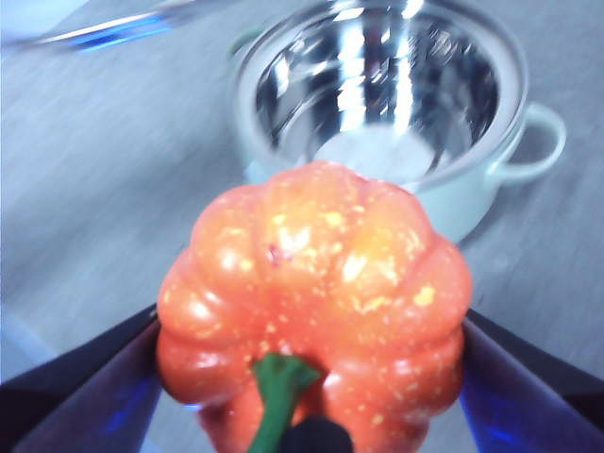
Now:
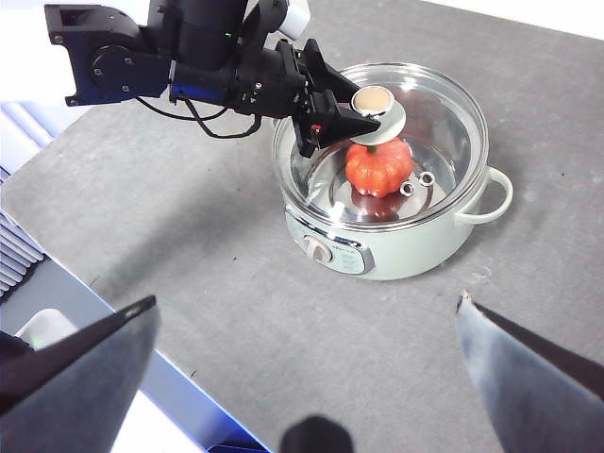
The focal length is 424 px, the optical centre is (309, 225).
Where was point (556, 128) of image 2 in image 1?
[581, 76]
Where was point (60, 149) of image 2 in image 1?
out of view
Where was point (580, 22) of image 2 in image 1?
out of view
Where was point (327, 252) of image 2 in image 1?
hidden
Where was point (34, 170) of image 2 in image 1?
out of view
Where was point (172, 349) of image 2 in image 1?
hidden
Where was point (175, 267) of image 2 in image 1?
[101, 259]
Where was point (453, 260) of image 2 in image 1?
[469, 239]
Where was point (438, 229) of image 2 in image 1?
[463, 194]
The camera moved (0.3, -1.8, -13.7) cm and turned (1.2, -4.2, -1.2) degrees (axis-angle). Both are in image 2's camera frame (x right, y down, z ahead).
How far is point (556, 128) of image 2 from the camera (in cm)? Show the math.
Same point in image 1: (581, 76)
Lens distortion: small
Corrected for the turn = (581, 76) rotated by (-1.2, 4.2, 1.2) degrees = (628, 85)
Shift in x = 628 - 556 = 72 px
Pixels from centre = 628 - 309 = 319 px
Depth = (focal length · move right - pixels from centre · move ahead) / shift = (424 · 0.3 - 319 · (-13.7)) / 72 = (127.2 - (-4370.3)) / 72 = 4497.5 / 72 = 62.5 cm
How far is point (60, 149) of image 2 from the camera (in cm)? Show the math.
Same point in image 1: out of view, so can't triangulate
Depth ≈ 79.4 cm
